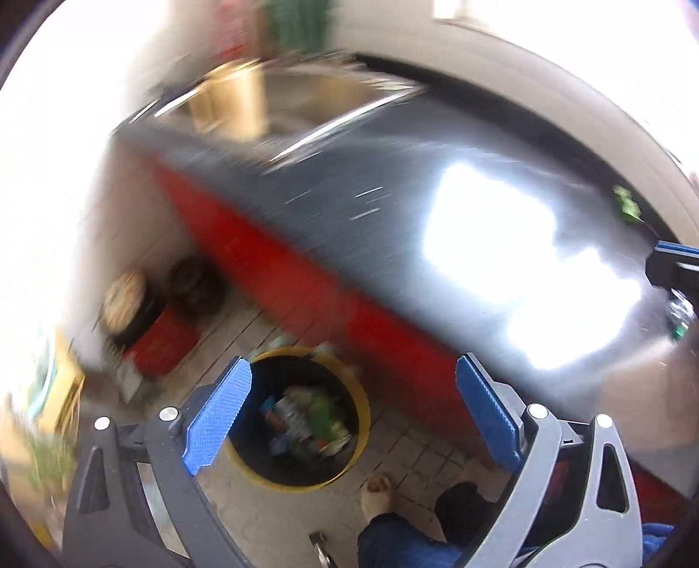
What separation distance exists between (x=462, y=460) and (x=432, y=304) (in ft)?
2.802

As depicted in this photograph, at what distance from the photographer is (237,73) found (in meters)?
0.364

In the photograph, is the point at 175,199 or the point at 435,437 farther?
the point at 435,437

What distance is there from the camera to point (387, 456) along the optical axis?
0.736m

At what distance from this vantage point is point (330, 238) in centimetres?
21.7

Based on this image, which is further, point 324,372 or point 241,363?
point 324,372

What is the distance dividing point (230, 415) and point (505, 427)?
0.308 ft

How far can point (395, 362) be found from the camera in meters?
0.417

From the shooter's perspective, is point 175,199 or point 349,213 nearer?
point 349,213

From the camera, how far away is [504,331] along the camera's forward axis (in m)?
0.178

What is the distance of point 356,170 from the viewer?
0.265 meters

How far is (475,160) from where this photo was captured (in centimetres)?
29.2

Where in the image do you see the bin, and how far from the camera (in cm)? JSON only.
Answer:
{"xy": [300, 416], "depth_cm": 54.4}

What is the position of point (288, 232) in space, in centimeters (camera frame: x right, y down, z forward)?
(-5.3, -4.4, 22.2)

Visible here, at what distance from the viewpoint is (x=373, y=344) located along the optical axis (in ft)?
1.358

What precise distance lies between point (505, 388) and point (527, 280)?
0.167 m

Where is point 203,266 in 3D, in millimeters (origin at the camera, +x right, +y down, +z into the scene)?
(-535, -64, 874)

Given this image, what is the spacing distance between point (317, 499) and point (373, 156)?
93.3 cm
